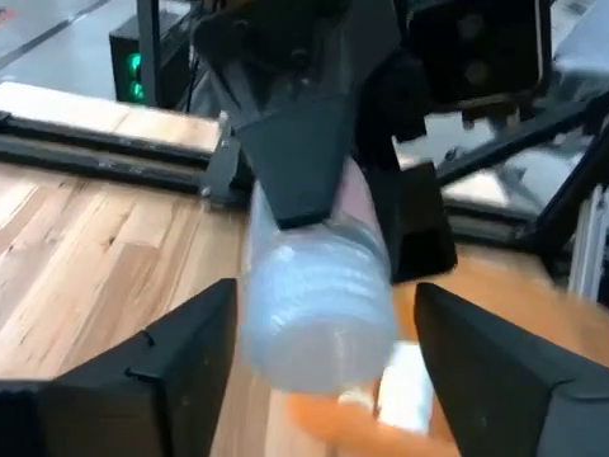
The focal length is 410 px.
Guess how far the point at 218,392 is from the lens. Use a full sentence.
The z-distance from the camera to the point at 218,392 is 8.9 cm.

The point at 287,26 and the point at 314,137: distance? Use a full sentence.
In the real scene, the point at 287,26 and the point at 314,137 are separated by 4.6 cm, point to point.

If you measured from the camera, how much farther would the point at 481,197 be than the point at 341,38? Use a full sentence.
In this image, the point at 481,197 is behind the point at 341,38 by roughly 44.8 cm.

Let me know the depth of the point at 47,133. Tell me briefly.
The depth of the point at 47,133 is 49.1 cm.

